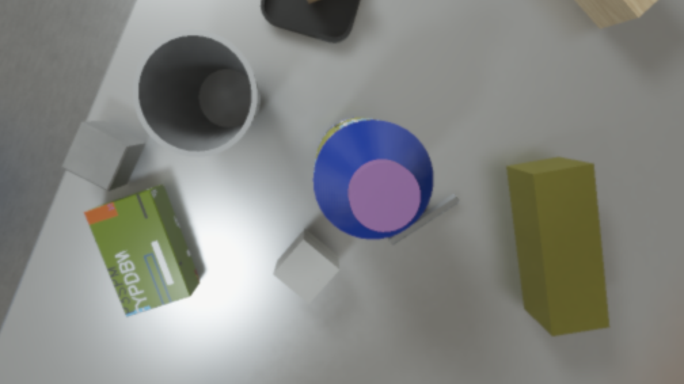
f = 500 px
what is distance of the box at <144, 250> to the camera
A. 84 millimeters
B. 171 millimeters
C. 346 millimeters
C. 346 millimeters

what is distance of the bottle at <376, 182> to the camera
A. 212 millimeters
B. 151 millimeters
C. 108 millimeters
A. 212 millimeters

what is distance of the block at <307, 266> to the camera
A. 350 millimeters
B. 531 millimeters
A. 350 millimeters

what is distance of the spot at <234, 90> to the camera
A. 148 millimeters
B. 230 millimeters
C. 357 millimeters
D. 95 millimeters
C. 357 millimeters

